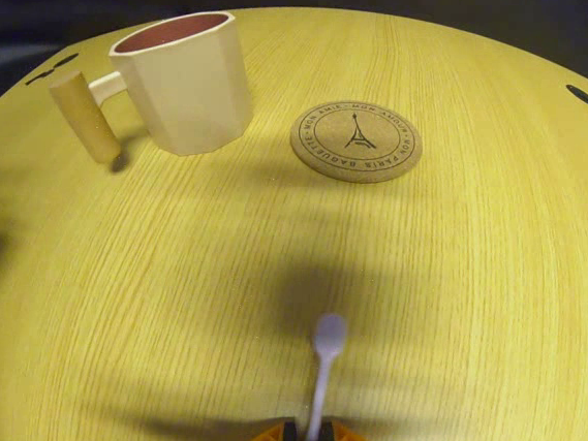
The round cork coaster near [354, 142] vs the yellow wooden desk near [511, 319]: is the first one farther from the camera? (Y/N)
Y
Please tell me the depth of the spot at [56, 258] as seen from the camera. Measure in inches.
approximately 7.2 in
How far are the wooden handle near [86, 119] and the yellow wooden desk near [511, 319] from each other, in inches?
approximately 10.3 in
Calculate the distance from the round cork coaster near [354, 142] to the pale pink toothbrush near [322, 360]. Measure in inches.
approximately 6.2 in
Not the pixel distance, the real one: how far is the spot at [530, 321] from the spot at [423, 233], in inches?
approximately 3.4 in
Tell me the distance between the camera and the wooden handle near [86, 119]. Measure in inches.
approximately 5.9 in
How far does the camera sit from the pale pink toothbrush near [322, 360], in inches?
approximately 5.4 in
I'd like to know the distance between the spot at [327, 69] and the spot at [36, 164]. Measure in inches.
approximately 11.3 in
